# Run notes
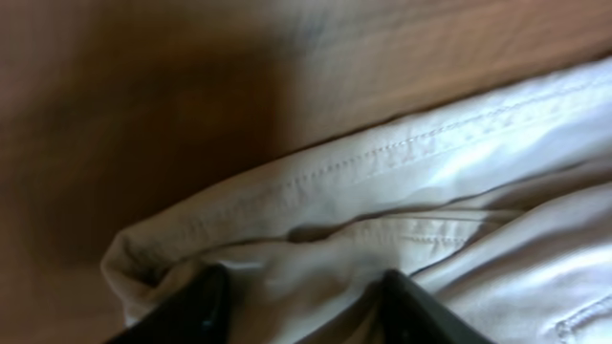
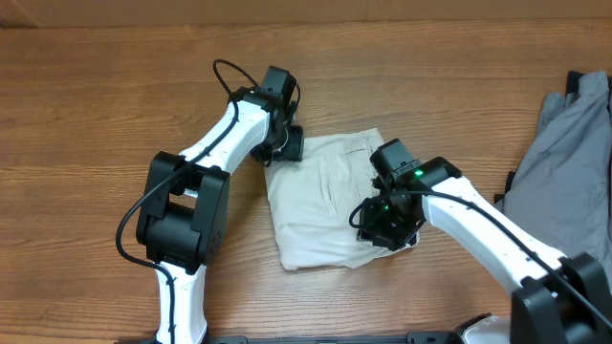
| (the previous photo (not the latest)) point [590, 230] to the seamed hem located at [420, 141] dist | 78 millimeters. |
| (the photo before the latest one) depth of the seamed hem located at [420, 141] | 96 millimeters. |
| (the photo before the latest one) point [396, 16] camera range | 86 millimeters. |
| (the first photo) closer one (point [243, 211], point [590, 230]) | Point [243, 211]. |
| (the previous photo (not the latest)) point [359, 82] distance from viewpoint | 90 millimeters. |
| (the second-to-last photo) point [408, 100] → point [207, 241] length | 74 millimeters. |
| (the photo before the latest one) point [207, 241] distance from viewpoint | 92 millimeters. |
